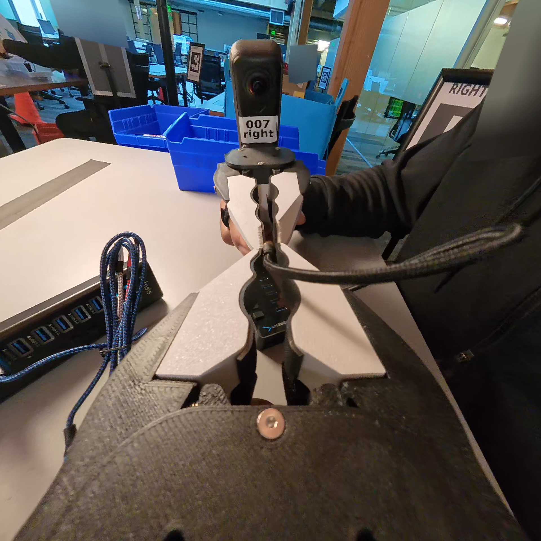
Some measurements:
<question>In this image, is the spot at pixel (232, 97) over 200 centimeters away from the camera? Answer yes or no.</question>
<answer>No.</answer>
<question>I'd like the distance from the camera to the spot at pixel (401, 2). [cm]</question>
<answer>Approximately 325 centimeters.</answer>
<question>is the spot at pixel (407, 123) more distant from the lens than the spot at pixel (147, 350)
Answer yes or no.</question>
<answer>Yes.</answer>
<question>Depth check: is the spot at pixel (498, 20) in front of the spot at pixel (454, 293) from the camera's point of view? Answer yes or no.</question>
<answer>No.</answer>
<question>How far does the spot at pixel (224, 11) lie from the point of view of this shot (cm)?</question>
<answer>About 479 centimeters.</answer>
